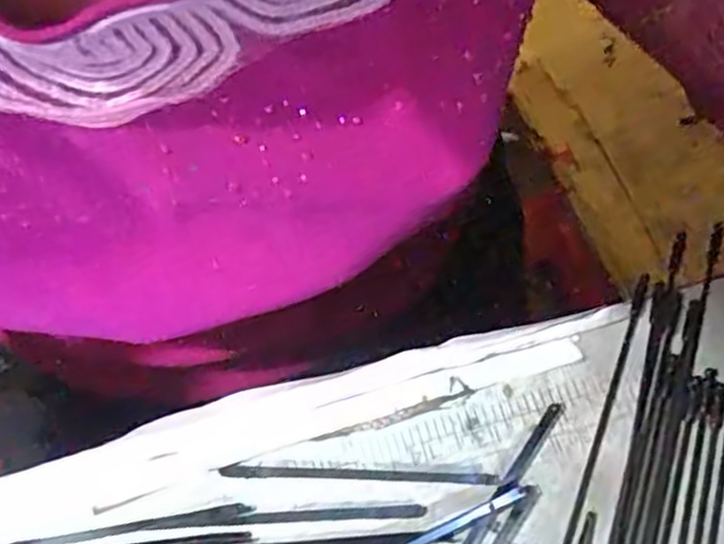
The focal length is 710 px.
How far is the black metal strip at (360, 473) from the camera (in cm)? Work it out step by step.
Endpoints: (218, 470), (499, 479)
Actual size ≈ 10.2 cm
Size in pixels = √((499 − 218)² + (479 − 470)²) = 281 px
Depth = focal length × actual size ÷ size in pixels = 710 × 10.2 ÷ 281 = 25.8 cm
